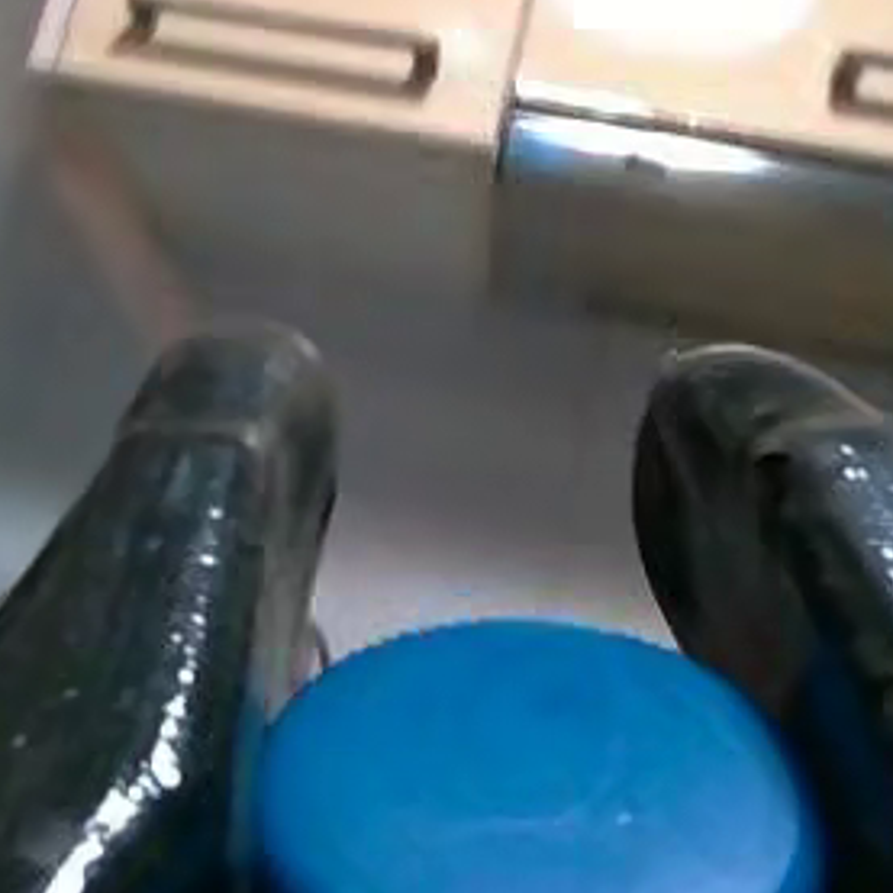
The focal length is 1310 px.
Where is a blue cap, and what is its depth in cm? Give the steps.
Pixel: (543, 836)
Edge pixels: (262, 841), (817, 841)
Apparent span = 817 − 262 = 555 px
Real span ≈ 2.6 cm
Depth = focal length × real span / apparent span = 1310 × 2.6 / 555 = 6.1 cm
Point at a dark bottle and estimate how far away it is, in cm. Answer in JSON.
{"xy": [214, 481], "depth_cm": 7.0}
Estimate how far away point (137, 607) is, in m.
0.061
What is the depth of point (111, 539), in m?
0.065
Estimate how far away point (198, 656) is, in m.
0.060
